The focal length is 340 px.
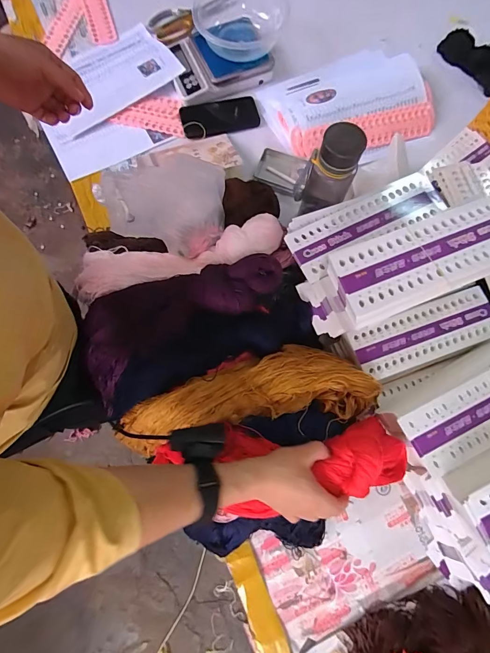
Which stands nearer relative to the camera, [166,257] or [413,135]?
[166,257]

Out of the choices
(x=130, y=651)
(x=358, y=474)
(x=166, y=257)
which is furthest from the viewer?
(x=130, y=651)

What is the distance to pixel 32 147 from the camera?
58.44 inches

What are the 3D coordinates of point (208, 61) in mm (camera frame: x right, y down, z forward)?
(-79, -570, 726)

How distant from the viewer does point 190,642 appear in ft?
3.70

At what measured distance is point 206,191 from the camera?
530 millimetres

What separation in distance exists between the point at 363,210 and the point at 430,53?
53.3 cm

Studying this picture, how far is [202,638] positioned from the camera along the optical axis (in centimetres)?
112.8

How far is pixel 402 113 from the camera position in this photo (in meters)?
0.69

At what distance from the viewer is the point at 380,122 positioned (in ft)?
2.27

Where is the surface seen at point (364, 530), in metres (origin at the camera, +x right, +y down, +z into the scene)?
(0.194, 0.333, 0.550)

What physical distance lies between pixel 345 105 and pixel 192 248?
0.44 metres

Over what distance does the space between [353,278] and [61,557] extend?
1.313 feet

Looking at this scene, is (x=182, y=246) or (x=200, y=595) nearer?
(x=182, y=246)

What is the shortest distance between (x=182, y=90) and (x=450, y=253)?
65.1 cm

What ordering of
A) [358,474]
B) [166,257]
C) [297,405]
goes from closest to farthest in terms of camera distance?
[358,474] < [297,405] < [166,257]

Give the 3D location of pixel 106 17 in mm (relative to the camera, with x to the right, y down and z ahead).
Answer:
(-328, -732, 799)

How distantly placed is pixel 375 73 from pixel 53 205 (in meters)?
1.28

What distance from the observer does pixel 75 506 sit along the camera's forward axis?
0.29 meters

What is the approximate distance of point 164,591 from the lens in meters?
1.15

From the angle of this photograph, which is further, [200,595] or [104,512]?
[200,595]

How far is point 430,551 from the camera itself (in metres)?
0.54

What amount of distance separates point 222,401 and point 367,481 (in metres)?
0.22
